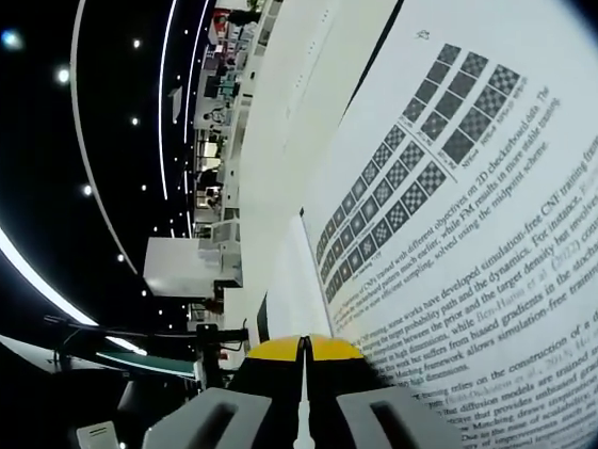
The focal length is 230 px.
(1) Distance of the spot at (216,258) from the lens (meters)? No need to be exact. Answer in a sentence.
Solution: The spot at (216,258) lies at roughly 3.76 m from the camera.
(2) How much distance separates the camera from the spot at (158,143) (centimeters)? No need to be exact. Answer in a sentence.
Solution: From where the picture was taken, the spot at (158,143) is about 418 cm away.
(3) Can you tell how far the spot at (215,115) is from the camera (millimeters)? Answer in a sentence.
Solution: The spot at (215,115) sits 5124 mm from the camera.
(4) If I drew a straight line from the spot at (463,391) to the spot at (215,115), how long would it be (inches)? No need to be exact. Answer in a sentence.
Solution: The direct distance between the spot at (463,391) and the spot at (215,115) works out to 247 in.
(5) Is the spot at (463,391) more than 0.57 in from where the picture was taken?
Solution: yes
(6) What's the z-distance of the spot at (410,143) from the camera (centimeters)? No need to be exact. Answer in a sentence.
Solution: Seen from the camera, the spot at (410,143) lies at a depth of 7 cm.
